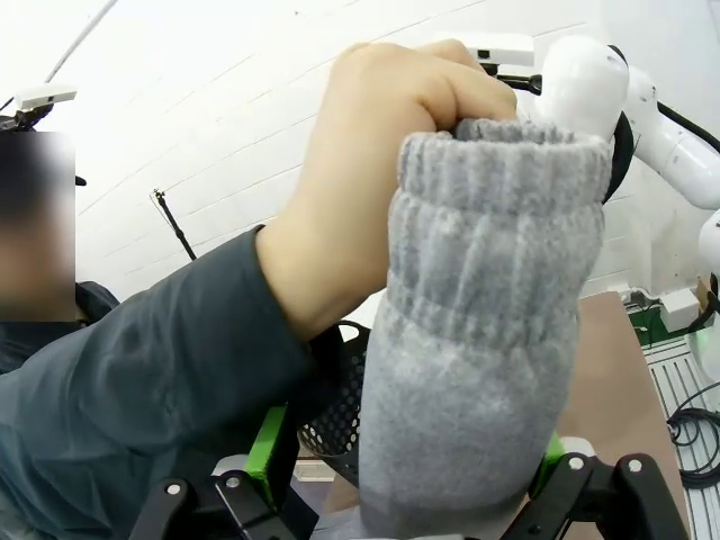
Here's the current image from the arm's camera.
the spot at pixel (161, 272) distance from viewpoint	232 cm
depth to the spot at pixel (600, 399)	58 cm
depth to the spot at pixel (101, 143)	194 cm
the spot at pixel (272, 116) → the spot at pixel (572, 492) length	183 cm
camera range to the spot at pixel (673, 249)	144 cm
lens-to-spot at pixel (209, 77) distance	164 cm
more distant: the spot at pixel (272, 116) or the spot at pixel (572, 492)	the spot at pixel (272, 116)
